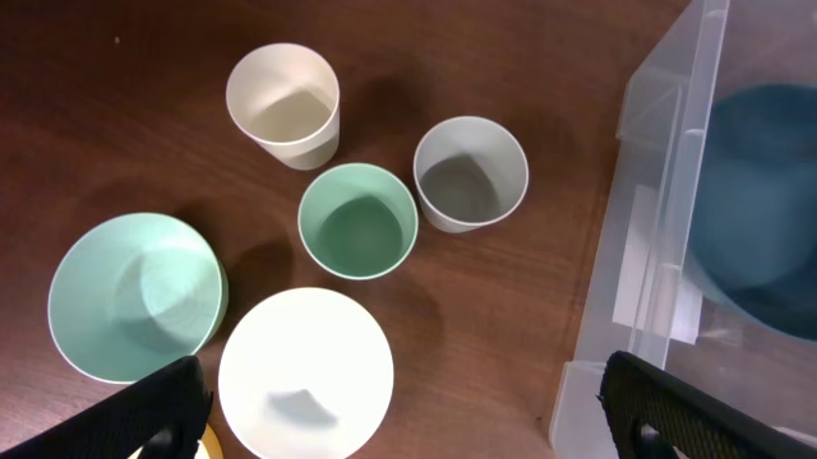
how much to move the arm left or right and up or down so it lines up with the cup @ (282, 83)
[1] left by 0.099 m; down by 0.034 m
[2] left by 0.099 m; up by 0.034 m
[3] right by 0.099 m; down by 0.034 m
[4] right by 0.099 m; up by 0.034 m
-> [2] left by 0.099 m; up by 0.034 m
Operator question: is the green bowl @ (137, 297) on the right of the gripper?
[1] Yes
[2] No
-> [2] No
Forward distance along the gripper's pointing direction, fingertips to the green bowl @ (137, 297)?
[1] 0.204 m
[2] 0.402 m
-> [1] 0.204 m
